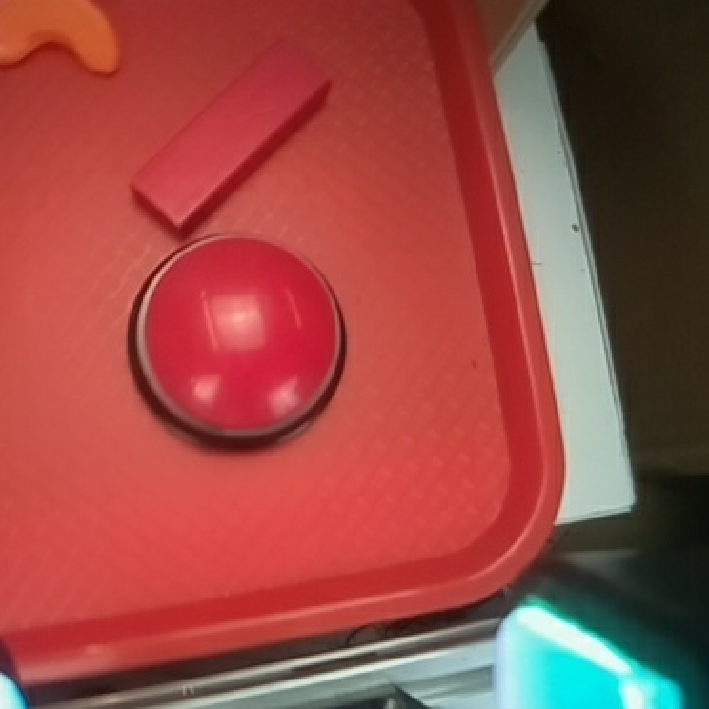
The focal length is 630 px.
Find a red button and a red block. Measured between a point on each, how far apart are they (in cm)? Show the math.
Red button: pixel (239, 323), depth ≈ 23.0 cm
Red block: pixel (216, 151), depth ≈ 25.4 cm
Gap in the image plane ≈ 7.6 cm
Depth gap = 25.4 − 23.0 = 2.4 cm
Total distance = √(gap in the image plane² + depth gap²) = √(7.6² + 2.4²) = 8.0 cm
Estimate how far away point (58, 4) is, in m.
0.257
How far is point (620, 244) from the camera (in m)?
0.307
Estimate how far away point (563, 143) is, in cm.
28.1
